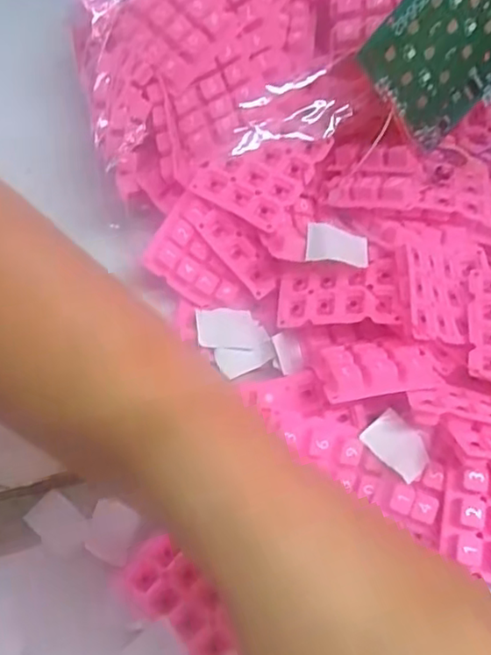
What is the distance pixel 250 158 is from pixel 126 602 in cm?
22.2

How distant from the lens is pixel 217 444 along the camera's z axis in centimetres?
15.8

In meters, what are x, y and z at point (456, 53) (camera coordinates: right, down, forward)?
(0.097, -0.127, 0.308)

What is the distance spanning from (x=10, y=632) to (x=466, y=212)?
0.291 meters

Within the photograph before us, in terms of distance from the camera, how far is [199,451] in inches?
6.19

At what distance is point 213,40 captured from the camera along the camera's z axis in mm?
332

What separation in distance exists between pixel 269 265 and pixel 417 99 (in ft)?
0.341

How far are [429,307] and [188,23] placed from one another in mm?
188

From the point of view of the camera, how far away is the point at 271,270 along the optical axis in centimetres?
33.1

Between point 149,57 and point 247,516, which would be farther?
point 149,57

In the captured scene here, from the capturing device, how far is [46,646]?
10.67 inches

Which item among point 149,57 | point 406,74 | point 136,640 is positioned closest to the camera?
point 136,640

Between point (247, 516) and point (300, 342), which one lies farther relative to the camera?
point (300, 342)

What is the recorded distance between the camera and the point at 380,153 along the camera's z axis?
0.332 meters

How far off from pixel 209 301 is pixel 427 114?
139 mm

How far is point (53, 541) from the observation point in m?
0.294

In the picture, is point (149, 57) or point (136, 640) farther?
point (149, 57)

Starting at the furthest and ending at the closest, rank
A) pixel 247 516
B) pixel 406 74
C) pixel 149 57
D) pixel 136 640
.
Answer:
pixel 149 57
pixel 406 74
pixel 136 640
pixel 247 516

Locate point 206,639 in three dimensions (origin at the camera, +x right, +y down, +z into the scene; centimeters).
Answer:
(-1.6, 13.2, 26.4)

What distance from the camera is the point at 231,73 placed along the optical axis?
33.2cm

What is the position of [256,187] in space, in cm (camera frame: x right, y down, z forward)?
(0.5, -7.0, 32.6)

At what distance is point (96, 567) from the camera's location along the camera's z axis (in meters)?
0.285
